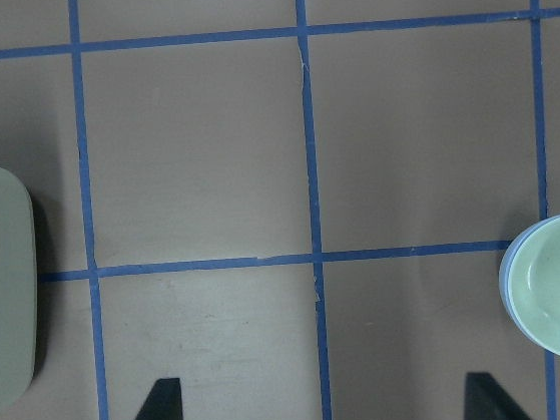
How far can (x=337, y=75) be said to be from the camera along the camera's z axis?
1.604 feet

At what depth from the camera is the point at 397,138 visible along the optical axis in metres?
0.488

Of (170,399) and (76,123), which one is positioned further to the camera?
(76,123)

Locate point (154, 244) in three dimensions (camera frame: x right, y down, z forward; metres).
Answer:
(-0.133, 0.036, 0.495)

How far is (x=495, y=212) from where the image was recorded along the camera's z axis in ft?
1.600

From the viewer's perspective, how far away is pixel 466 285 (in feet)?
1.604

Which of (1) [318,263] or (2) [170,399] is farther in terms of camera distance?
(1) [318,263]

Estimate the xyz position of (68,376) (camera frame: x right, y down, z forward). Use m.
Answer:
(-0.227, 0.179, 0.498)

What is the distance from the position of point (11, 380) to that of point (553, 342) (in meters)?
0.520

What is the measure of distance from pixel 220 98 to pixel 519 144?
1.040ft

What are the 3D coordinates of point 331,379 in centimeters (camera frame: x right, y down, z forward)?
(5.5, 18.1, 49.2)

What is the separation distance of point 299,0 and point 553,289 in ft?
1.314

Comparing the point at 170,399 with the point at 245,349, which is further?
the point at 245,349

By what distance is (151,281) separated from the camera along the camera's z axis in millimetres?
495

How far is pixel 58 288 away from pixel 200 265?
0.508 ft

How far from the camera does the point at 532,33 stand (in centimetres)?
48.4

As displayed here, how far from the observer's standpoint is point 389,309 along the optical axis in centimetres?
49.0

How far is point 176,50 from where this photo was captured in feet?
1.615

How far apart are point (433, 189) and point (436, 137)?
0.179 feet

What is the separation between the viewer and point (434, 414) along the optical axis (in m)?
0.491

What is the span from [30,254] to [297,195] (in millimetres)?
277
